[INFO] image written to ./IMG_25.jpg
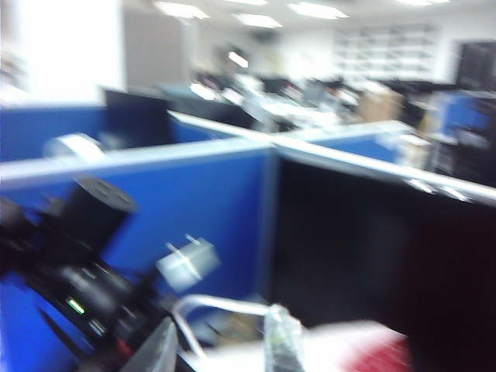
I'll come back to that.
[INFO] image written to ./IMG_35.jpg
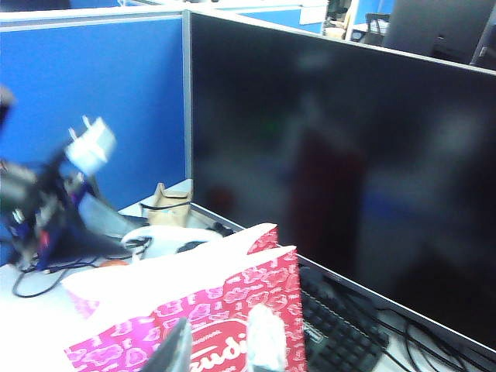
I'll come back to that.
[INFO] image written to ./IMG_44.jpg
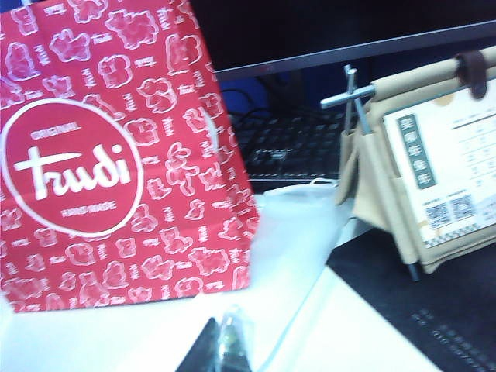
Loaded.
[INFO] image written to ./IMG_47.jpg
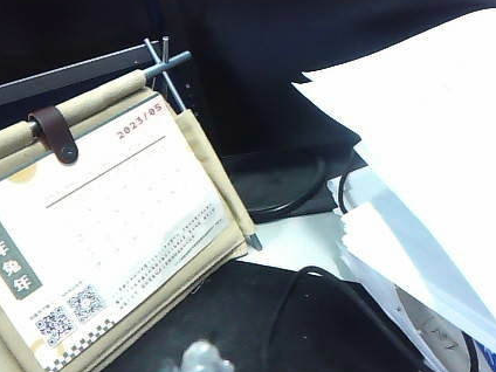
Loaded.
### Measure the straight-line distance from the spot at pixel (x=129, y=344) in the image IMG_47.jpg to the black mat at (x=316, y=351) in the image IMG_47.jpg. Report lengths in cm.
around 12.3 cm

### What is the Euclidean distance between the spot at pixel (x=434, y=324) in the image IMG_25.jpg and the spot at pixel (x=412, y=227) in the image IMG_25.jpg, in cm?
around 12.3 cm

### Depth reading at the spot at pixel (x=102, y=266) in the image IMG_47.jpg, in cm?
around 34.3 cm

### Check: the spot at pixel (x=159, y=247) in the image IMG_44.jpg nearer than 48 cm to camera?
yes

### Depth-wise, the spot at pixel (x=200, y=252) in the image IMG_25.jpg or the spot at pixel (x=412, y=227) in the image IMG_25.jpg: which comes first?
the spot at pixel (x=200, y=252) in the image IMG_25.jpg

